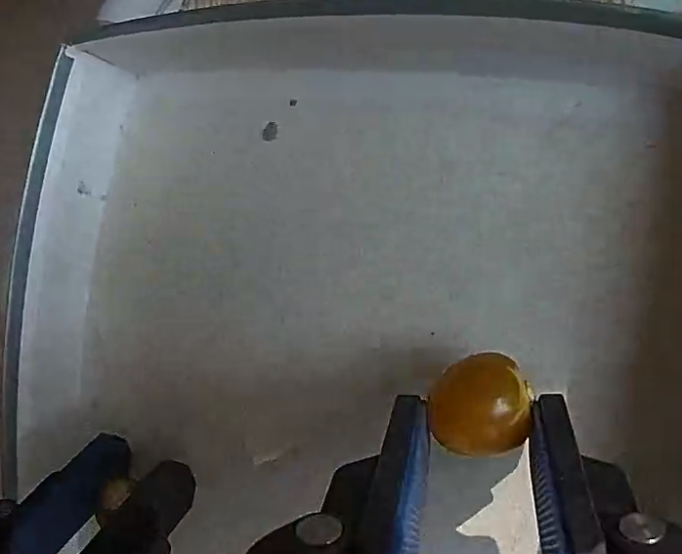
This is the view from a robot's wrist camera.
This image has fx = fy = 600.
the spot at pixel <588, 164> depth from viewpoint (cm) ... 12.9
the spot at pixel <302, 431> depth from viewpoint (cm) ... 16.1
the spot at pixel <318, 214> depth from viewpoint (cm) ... 16.3
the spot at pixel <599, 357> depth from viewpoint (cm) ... 12.5
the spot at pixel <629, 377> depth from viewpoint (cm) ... 12.2
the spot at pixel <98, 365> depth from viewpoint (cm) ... 20.6
